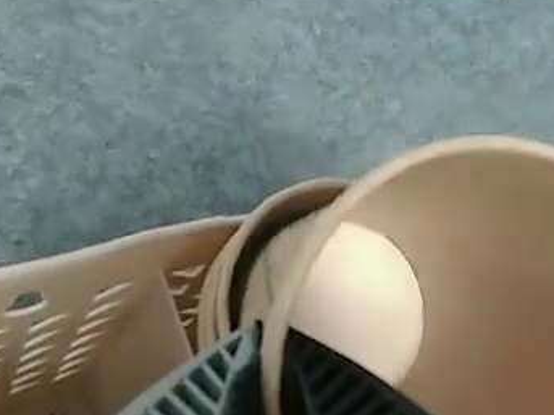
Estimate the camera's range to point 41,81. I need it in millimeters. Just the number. 385
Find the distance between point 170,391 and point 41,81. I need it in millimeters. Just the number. 308
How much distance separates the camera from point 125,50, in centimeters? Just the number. 40.7
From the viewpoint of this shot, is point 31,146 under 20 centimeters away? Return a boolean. false
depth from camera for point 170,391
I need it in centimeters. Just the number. 10.9
